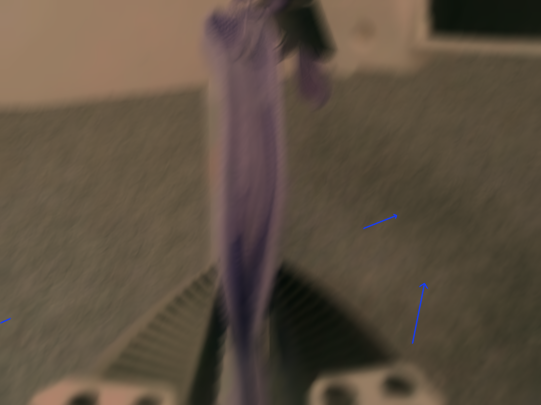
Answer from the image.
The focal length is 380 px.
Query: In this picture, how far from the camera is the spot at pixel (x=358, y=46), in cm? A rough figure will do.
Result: Approx. 14 centimetres
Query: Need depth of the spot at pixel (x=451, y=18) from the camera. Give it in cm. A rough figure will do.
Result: Approx. 11 centimetres
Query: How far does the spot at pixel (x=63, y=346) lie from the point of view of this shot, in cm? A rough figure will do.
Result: Approx. 27 centimetres
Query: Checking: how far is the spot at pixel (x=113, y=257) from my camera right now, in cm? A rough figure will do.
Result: Approx. 32 centimetres
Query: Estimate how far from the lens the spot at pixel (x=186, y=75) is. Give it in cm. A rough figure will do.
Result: Approx. 47 centimetres
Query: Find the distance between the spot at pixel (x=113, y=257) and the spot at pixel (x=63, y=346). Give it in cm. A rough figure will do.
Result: Approx. 8 centimetres
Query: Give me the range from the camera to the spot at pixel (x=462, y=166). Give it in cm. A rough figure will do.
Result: Approx. 42 centimetres
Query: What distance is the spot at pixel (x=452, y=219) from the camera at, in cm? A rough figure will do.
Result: Approx. 37 centimetres
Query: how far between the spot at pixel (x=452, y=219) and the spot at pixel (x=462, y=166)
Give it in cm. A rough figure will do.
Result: Approx. 8 centimetres
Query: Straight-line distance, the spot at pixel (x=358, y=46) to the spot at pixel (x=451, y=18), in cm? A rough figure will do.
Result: Approx. 3 centimetres
